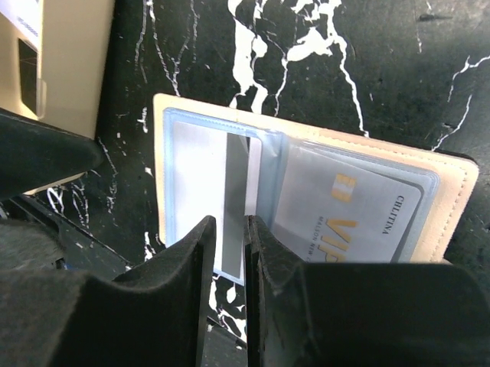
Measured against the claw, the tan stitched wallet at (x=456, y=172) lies right.
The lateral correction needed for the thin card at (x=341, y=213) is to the right.
